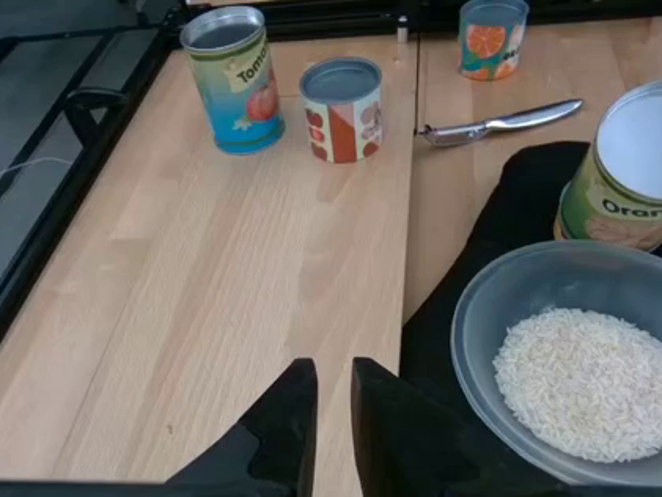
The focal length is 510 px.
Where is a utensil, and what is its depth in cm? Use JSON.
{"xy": [447, 136], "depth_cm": 47.3}
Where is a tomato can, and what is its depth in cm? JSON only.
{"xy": [224, 40], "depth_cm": 40.9}
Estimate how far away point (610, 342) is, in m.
0.310
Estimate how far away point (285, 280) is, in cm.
36.2
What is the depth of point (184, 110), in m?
0.599
